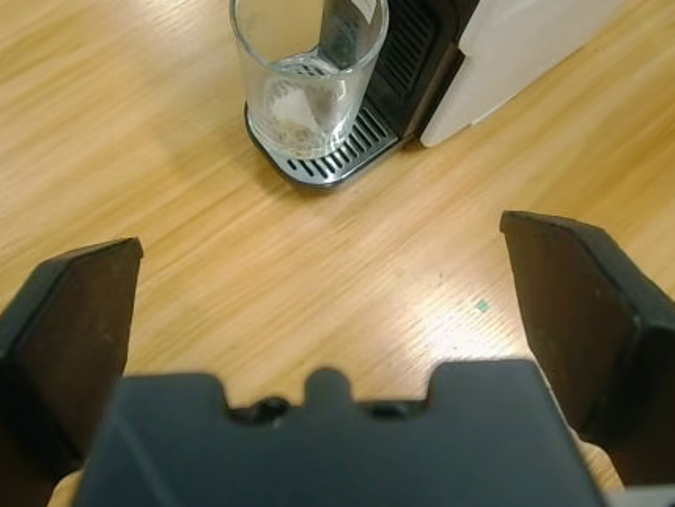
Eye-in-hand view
Question: What's the depth to the surface at (581, 211)?
A: 15.7 cm B: 10.8 cm C: 22.9 cm D: 33.4 cm
Answer: D

Question: Depth ordering question: the surface at (581, 183) in front of the surface at (143, 329) relative to the camera?
A: Yes B: No
Answer: B

Question: The surface at (475, 5) and the surface at (551, 25): which one is nearer to the camera?
A: the surface at (551, 25) B: the surface at (475, 5)
Answer: B

Question: Tell me the distance from the camera to the surface at (180, 227).
A: 13.5 cm B: 136.0 cm C: 62.9 cm D: 29.1 cm
Answer: D

